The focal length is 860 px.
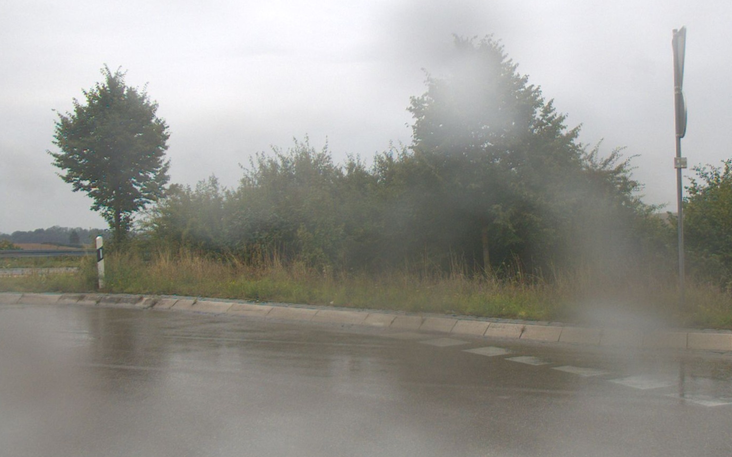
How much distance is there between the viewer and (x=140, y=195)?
27.5m

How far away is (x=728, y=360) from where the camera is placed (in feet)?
31.5

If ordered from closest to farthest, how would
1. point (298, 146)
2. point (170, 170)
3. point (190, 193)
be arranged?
1. point (190, 193)
2. point (298, 146)
3. point (170, 170)

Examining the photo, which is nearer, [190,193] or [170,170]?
[190,193]

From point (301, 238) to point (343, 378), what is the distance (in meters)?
13.6

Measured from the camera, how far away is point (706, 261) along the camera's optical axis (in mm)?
17578

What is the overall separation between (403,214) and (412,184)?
6.59 ft

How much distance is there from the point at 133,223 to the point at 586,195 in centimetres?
1421

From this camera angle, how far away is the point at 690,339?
9.92m

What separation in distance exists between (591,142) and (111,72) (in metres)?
14.9

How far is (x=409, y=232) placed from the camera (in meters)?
20.4

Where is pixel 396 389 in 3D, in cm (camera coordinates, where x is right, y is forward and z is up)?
(27, 761, -136)

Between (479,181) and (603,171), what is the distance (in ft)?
17.4

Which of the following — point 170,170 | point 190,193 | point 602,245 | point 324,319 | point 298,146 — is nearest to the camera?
point 324,319

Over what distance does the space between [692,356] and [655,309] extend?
1.14m

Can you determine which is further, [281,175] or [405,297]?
[281,175]

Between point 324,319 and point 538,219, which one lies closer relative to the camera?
point 324,319

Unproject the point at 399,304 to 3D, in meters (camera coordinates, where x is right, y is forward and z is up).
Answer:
(0.51, 13.07, -1.10)

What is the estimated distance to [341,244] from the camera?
2079 cm

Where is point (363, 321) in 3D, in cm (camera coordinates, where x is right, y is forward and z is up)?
(-4, 1242, -128)

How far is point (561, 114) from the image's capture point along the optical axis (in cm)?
1964

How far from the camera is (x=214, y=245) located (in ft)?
77.0

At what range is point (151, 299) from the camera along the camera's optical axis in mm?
15996
